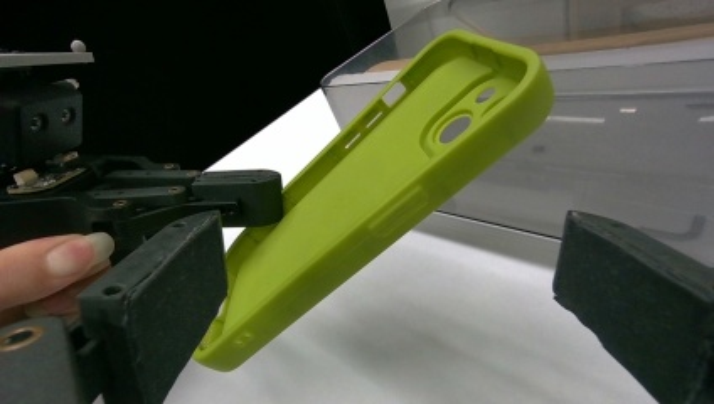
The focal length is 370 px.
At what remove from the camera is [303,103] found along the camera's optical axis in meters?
0.568

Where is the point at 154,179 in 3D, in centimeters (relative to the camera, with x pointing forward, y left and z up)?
(18.2, 10.1, 1.1)

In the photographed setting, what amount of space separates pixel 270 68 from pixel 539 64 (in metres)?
1.487

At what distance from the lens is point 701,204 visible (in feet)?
0.461

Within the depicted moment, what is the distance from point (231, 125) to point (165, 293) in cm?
142.6

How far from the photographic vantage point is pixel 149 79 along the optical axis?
115.5 cm

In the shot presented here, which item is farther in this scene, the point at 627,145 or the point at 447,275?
the point at 447,275

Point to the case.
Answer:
(379, 202)

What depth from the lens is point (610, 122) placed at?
0.142 m

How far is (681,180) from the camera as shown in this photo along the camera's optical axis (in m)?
0.140

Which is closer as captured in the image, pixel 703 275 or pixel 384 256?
pixel 703 275

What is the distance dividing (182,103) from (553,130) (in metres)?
1.316

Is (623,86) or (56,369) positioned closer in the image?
(56,369)

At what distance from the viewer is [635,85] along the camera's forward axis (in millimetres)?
128

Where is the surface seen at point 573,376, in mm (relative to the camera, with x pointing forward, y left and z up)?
(147, -88, -71)

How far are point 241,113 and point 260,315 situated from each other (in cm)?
140.1

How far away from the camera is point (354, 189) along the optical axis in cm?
14.5

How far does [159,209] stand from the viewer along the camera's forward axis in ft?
0.525
